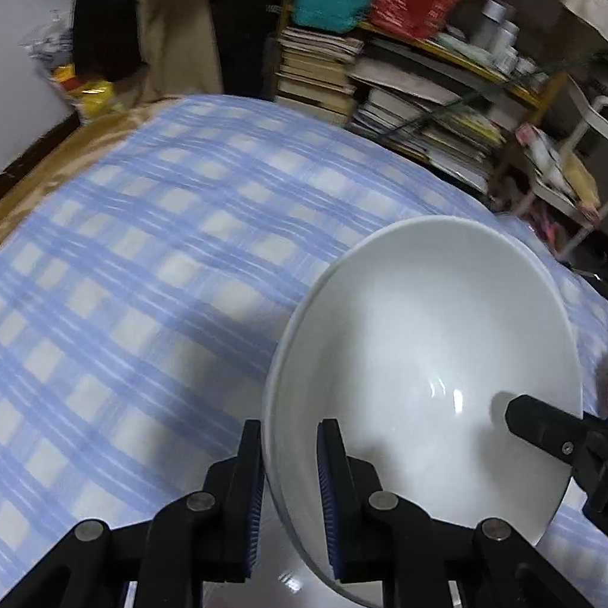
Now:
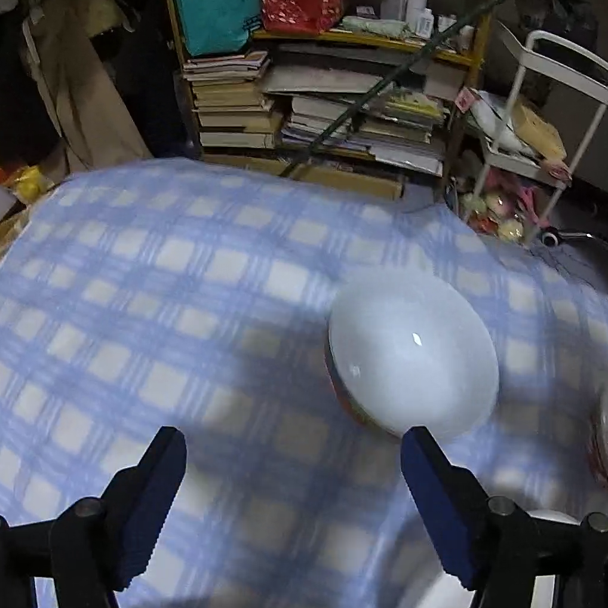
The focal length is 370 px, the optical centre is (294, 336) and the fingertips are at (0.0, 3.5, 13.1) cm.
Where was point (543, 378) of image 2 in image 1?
[582, 354]
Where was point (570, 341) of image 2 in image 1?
[599, 332]
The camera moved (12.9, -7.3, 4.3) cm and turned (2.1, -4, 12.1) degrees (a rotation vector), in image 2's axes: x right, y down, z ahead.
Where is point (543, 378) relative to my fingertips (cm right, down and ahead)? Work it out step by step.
Same point in image 1: (582, 354)
Lens distortion: too large to triangulate
Estimated depth ≈ 23.6 cm
Right of the camera ≈ 19.1 cm
Down from the camera ≈ 3.3 cm
From the fingertips = (right, down, depth) - fingertips = (19.1, 3.3, 23.6) - (0.0, 3.5, 13.1) = (19.1, -0.2, 10.5) cm
Would closing now pinch that exact spot? no
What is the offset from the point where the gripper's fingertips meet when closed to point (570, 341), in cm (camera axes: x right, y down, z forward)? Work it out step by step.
Same point in image 1: (599, 332)
Lens distortion: too large to triangulate
Estimated depth ≈ 24.9 cm
Right of the camera ≈ 23.3 cm
Down from the camera ≈ 0.5 cm
From the fingertips = (right, down, depth) - fingertips = (23.3, 0.5, 24.9) - (0.0, 3.5, 13.1) = (23.3, -3.0, 11.8) cm
Would closing now pinch that exact spot? no
